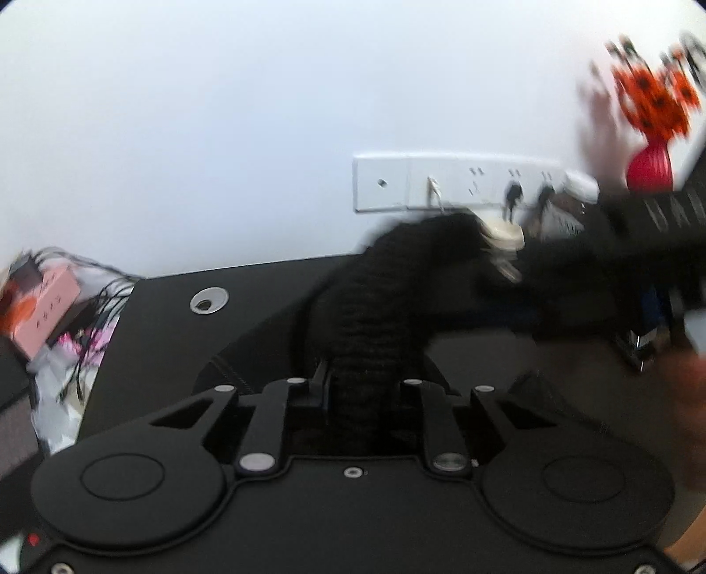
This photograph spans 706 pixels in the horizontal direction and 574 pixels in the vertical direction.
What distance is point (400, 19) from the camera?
0.373 m

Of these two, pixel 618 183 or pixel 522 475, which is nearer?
pixel 522 475

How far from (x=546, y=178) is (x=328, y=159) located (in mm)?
428

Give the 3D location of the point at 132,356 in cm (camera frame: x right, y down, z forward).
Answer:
(-30.4, 9.0, 37.4)

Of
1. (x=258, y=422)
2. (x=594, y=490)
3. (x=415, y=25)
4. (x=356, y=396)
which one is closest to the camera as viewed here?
(x=594, y=490)

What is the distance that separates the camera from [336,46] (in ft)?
1.286

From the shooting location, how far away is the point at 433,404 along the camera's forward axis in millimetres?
87

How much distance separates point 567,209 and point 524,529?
22.22 inches

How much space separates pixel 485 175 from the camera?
54.0cm

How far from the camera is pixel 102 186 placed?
1.423 feet

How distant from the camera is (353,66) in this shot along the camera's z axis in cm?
41.5

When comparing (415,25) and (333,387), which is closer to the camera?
(333,387)

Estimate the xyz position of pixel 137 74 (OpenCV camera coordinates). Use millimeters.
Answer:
(-331, -331, 344)

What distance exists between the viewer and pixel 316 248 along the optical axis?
0.591 metres

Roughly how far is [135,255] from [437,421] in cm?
63.1

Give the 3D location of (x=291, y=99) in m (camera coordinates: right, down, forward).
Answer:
(-0.094, -0.288, 0.434)

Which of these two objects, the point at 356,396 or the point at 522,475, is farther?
the point at 356,396

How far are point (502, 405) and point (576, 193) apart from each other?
52.8 centimetres

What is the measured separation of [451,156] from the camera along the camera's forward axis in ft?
1.696

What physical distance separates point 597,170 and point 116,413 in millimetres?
963

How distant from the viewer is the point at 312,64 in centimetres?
40.6

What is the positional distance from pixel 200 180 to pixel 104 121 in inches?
8.30

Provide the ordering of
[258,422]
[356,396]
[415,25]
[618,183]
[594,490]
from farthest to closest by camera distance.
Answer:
[618,183] → [415,25] → [356,396] → [258,422] → [594,490]
